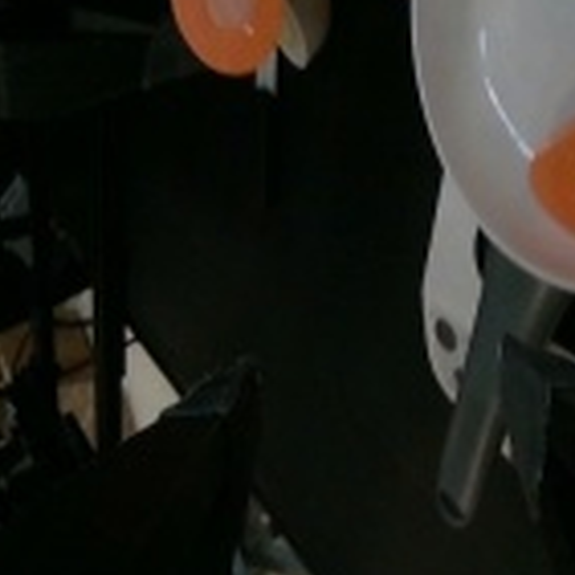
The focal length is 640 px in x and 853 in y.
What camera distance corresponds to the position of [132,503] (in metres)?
0.09

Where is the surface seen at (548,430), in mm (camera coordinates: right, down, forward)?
(48, 20, 114)

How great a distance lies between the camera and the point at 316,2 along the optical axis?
1.066 ft

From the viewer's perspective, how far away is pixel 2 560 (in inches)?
3.09

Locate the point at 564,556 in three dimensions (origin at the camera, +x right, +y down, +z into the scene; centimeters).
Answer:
(5.0, 3.6, 11.0)

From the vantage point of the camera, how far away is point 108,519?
8.6cm

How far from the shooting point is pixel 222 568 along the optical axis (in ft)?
0.38

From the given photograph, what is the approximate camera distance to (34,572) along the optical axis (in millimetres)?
76

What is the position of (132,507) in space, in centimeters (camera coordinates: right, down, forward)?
(-2.1, 2.2, 8.8)

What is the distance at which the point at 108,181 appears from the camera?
0.58 meters

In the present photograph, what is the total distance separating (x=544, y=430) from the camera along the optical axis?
0.381 feet

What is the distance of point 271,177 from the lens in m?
0.39
